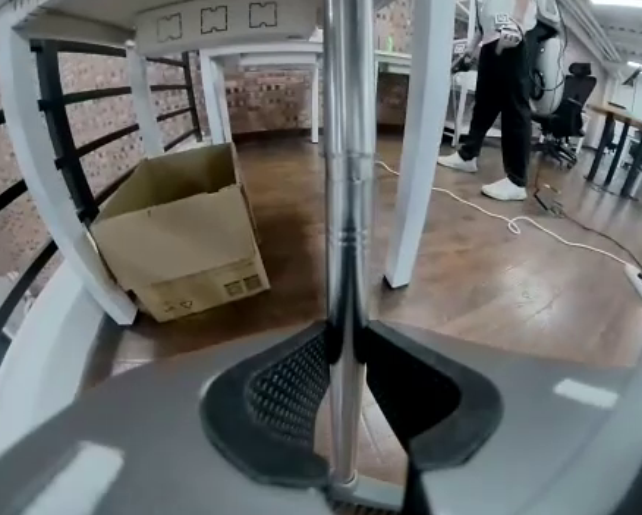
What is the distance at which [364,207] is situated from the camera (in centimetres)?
8.3

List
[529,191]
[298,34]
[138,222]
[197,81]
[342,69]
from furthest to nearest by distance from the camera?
[197,81]
[529,191]
[298,34]
[138,222]
[342,69]

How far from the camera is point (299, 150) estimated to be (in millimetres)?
1491

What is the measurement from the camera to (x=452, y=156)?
1.226 meters

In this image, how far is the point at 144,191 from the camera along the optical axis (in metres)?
0.575

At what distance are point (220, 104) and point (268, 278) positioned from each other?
147.3 cm

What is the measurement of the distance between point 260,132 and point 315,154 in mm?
775

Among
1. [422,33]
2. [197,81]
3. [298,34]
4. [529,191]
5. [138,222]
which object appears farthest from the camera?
[197,81]

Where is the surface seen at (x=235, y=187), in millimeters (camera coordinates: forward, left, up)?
(361, 150, 118)

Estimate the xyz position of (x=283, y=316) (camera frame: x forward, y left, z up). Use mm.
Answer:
(512, 86, -135)

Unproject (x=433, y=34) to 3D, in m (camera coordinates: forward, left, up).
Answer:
(0.202, -0.160, 0.325)

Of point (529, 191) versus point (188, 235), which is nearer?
point (188, 235)

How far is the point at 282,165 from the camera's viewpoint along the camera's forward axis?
49.93 inches

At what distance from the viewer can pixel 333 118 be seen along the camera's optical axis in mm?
70

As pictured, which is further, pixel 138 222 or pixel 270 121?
pixel 270 121

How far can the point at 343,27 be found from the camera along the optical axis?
0.054m

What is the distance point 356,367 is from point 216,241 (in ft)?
1.209

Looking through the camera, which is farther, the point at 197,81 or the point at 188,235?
the point at 197,81

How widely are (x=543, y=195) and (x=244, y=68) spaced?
1960 millimetres

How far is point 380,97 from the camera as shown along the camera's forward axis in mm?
1772

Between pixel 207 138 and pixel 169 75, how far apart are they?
0.659 metres

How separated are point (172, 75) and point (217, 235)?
201.0 cm

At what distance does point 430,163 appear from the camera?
0.343m
